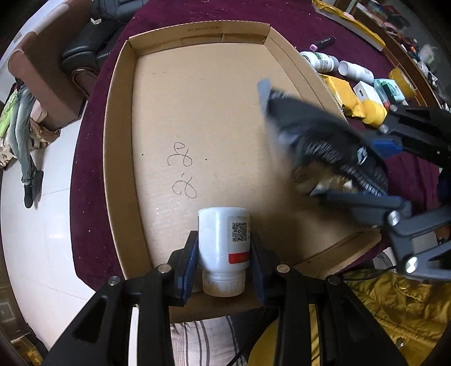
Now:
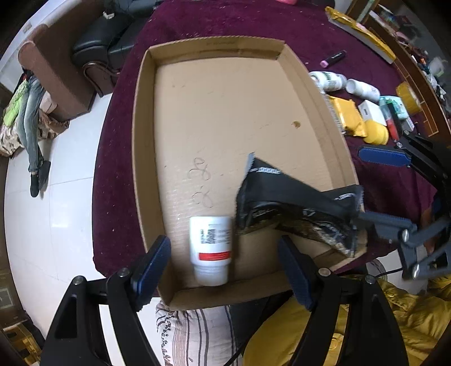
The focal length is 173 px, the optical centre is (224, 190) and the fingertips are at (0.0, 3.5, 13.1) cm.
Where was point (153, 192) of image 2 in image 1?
[129, 185]
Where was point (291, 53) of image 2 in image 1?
[277, 36]
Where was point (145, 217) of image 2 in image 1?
[116, 214]
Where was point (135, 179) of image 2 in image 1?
[105, 170]
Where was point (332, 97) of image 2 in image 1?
[325, 76]
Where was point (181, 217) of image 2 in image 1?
[161, 211]
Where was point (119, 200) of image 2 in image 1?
[95, 197]
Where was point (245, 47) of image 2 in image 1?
[229, 32]
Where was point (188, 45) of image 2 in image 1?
[169, 32]
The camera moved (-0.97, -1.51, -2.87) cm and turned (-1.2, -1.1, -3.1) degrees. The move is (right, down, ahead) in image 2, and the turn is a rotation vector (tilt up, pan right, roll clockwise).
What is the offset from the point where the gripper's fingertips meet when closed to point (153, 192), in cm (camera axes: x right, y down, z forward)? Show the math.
Match in image 1: (129, 185)
Lens distortion: too large to triangulate
Depth by eye ≈ 16.9 cm
Right of the camera ≈ -7.3 cm
Down from the camera ≈ 0.2 cm
Offset = (right, down, depth) − fingertips = (-7.3, 0.2, 16.9) − (0.0, 3.5, 13.1) = (-7.3, -3.3, 3.8) cm
Between the fingers? no
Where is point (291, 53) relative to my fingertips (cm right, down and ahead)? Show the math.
Match in image 1: (277, 36)
Lens distortion: too large to triangulate
Depth by eye ≈ 18.6 cm
Right of the camera ≈ 10.0 cm
Down from the camera ≈ -20.6 cm
Offset = (right, down, depth) − fingertips = (10.0, -20.6, 18.6) − (0.0, 3.5, 13.1) = (10.0, -24.1, 5.5) cm
Between the fingers? no
